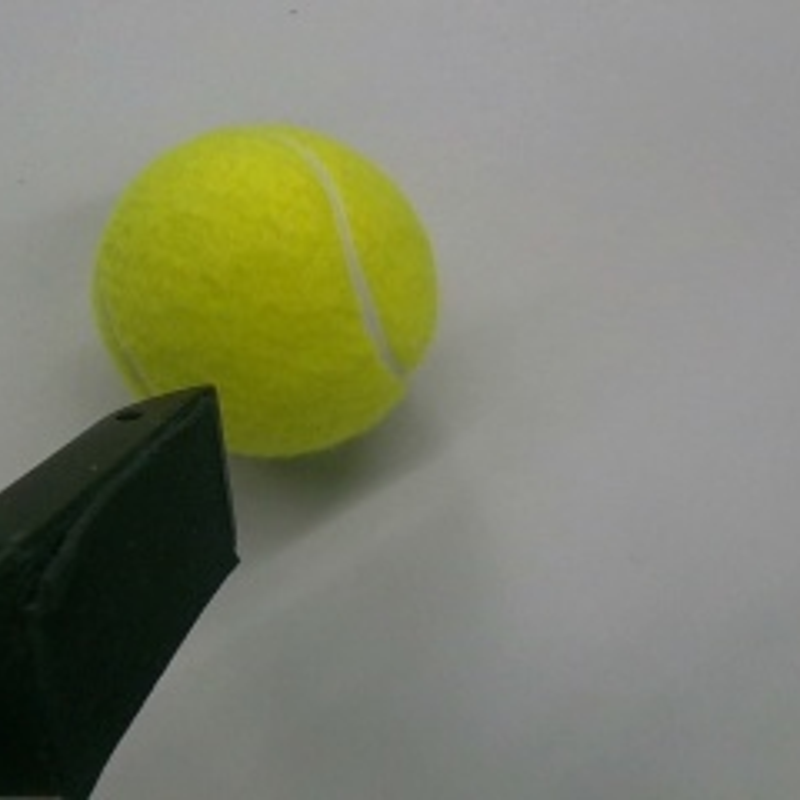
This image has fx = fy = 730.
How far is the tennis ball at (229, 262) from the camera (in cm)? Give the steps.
Physical size: about 6.1 cm
Opposite edges: (120, 197), (412, 372)
Size in the image = sqrt((412 - 120)^2 + (372 - 197)^2) = 340 px
Distance from the camera = focal length * physical size / size in the image = 730 * 6.1 / 340 = 13.1 cm
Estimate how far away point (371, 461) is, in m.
0.178
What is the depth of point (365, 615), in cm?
16.2
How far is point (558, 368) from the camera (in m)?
0.203
